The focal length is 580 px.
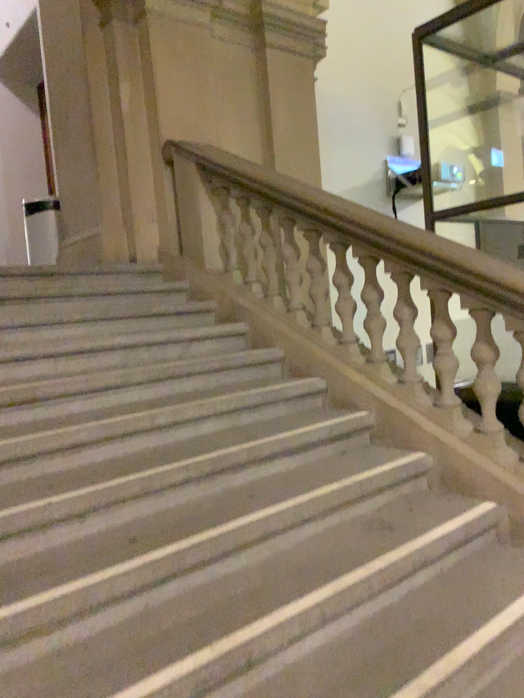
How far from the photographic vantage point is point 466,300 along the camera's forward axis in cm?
250

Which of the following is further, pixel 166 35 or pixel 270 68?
pixel 270 68

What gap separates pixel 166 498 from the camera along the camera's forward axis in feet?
6.67

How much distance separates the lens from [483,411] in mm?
2525

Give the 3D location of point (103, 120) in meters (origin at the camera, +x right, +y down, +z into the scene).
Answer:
(-1.13, -1.60, 4.19)

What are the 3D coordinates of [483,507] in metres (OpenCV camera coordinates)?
(0.86, 0.64, 2.23)

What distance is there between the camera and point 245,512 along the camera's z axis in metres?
2.04

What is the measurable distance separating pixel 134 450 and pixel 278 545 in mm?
658

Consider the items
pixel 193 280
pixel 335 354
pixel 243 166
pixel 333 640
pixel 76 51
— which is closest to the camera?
pixel 333 640

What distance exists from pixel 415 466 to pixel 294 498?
69 cm

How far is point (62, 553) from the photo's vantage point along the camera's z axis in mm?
1728

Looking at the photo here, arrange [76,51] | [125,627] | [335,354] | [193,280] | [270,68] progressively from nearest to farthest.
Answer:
[125,627] → [335,354] → [193,280] → [76,51] → [270,68]

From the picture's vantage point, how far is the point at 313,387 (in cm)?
296

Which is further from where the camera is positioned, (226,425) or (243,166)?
(243,166)

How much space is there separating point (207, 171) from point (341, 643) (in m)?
2.97

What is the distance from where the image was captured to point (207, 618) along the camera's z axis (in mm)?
1600

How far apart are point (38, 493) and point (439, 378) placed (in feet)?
5.84

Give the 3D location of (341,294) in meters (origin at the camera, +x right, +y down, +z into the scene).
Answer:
(0.43, -0.25, 3.13)

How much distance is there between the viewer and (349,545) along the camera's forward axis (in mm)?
2002

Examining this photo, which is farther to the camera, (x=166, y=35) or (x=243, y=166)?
(x=166, y=35)

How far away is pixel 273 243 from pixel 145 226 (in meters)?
1.21

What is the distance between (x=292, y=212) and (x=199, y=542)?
2.07 meters

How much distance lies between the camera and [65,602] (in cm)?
157
